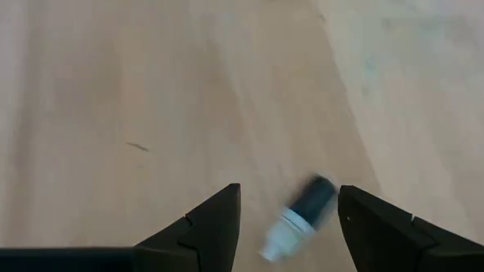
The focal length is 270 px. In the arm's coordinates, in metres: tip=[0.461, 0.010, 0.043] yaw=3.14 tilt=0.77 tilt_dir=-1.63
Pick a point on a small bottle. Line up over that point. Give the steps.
Small bottle: at (302, 216)
Going straight down, the gripper lands at: (278, 209)
Error right in the picture ≈ 0.012 m
Error up in the picture ≈ -0.005 m
Picture right, in the arm's axes = (cos(yaw), sin(yaw)) = (cos(3.14), sin(3.14)) = (-1.000, 0.002)
Picture up, in the arm's axes = (-sin(yaw), cos(yaw)) = (-0.002, -1.000)
Move = error right × picture right + error up × picture up = 0.012 × (-1.000, 0.002) + (-0.005) × (-0.002, -1.000) = (-0.012, 0.005) m
Goal = tip + move = (0.461, 0.010) + (-0.012, 0.005) = (0.449, 0.015) m
Distance to move = √((-0.012)² + 0.005²) = 0.013 m
Lined up before moving (within 0.02 m)? 0.013 < 0.02, so yes
